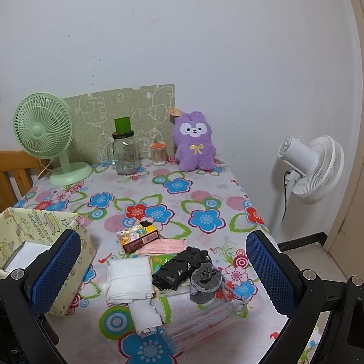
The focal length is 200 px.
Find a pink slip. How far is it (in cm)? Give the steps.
Location: (164, 246)
Endpoints: (139, 248), (187, 244)
Size in the image = √((187 − 139)² + (248 − 244)²) = 48 px
Actual size ≈ 8.8 cm
Depth = focal length × actual size / size in the image = 200 × 8.8 / 48 = 36.7 cm
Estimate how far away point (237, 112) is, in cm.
71.5
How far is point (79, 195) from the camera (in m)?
0.560
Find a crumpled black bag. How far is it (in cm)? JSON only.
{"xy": [179, 272], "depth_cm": 24.5}
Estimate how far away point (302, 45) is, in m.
0.565
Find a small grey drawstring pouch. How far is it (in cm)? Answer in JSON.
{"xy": [204, 283], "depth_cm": 22.5}
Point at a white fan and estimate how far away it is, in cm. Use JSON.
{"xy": [310, 170], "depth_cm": 60.2}
